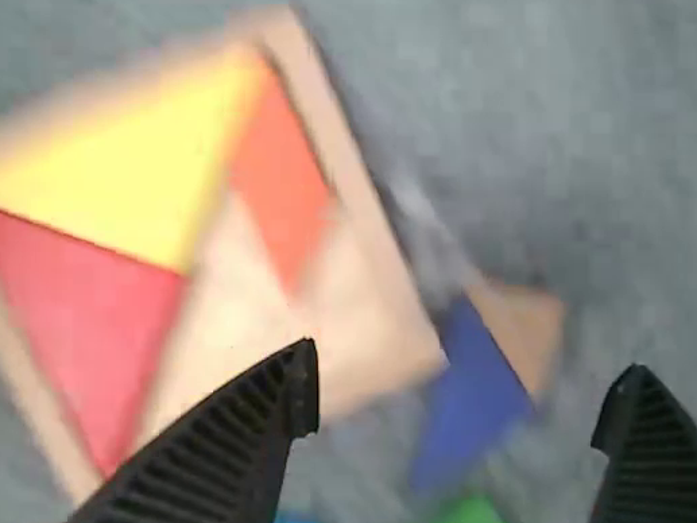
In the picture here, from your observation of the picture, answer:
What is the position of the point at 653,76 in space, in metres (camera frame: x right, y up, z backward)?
(0.096, 0.058, -0.193)

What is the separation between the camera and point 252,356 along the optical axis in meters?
0.200

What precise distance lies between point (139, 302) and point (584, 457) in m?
0.154

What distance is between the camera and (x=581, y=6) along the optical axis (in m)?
0.191

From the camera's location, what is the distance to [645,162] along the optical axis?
7.74 inches

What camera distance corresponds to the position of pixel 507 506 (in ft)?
0.683

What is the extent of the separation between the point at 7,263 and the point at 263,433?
126 mm

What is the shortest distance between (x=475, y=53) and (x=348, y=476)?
14.3 centimetres

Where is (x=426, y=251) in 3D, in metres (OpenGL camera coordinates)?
(0.025, 0.003, -0.198)

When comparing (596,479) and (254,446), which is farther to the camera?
(596,479)

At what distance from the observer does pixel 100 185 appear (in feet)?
0.610

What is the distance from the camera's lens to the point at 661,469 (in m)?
0.091

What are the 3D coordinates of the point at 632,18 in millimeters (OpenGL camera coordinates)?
(89, 76, -191)

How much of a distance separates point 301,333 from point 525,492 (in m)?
0.093

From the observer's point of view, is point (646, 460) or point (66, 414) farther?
point (66, 414)

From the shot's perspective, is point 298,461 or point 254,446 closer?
point 254,446

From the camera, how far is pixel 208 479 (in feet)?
0.297

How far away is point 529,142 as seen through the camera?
0.640 feet

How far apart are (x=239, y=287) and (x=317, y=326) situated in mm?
28

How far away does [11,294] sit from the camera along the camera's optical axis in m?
0.186

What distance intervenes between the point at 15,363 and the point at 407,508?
13.4cm
